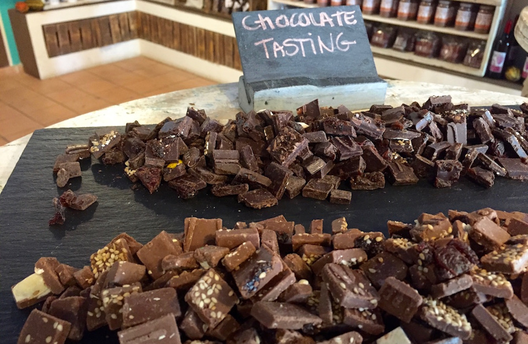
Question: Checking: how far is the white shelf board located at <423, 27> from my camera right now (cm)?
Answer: 253.0 cm

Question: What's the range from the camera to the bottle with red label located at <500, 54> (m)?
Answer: 2.448 m

